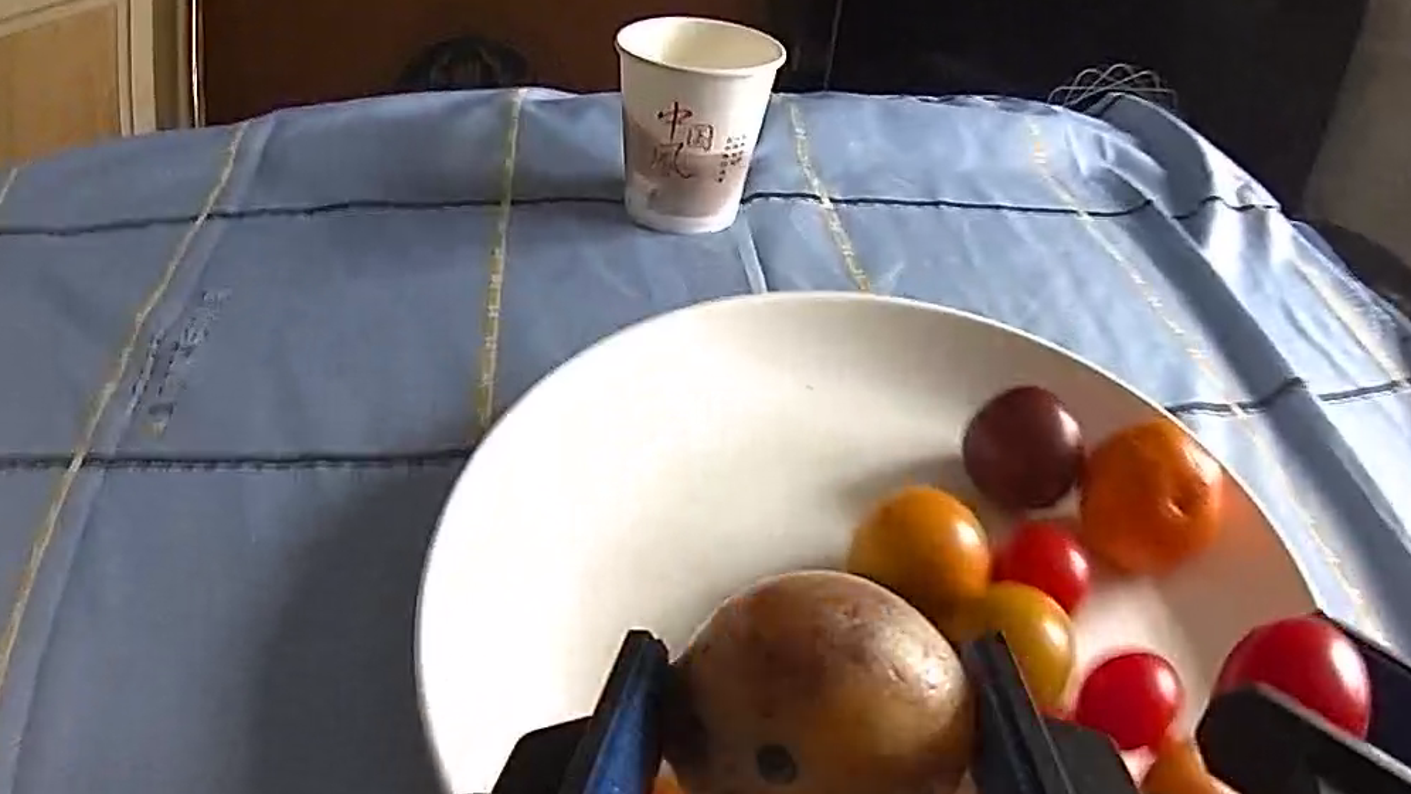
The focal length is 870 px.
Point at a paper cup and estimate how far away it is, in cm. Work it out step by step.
Location: (699, 125)
Endpoints: (622, 124), (764, 124)
Span in the image = 764 − 622 = 142 px
Real span ≈ 6.1 cm
Distance = focal length × real span ÷ span in the image = 870 × 6.1 ÷ 142 = 37.4 cm
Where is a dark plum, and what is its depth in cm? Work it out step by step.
Location: (1024, 447)
Endpoints: (986, 401), (1061, 501)
Span in the image = √((1061 − 986)² + (501 − 401)²) = 125 px
Real span ≈ 3.9 cm
Distance = focal length × real span ÷ span in the image = 870 × 3.9 ÷ 125 = 27.1 cm
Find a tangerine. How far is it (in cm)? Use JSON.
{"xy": [1152, 496], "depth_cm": 24.9}
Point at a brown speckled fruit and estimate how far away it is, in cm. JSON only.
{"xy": [826, 713], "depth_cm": 10.1}
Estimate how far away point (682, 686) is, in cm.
11.2
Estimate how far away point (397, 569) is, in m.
0.232
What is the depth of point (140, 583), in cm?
20.4
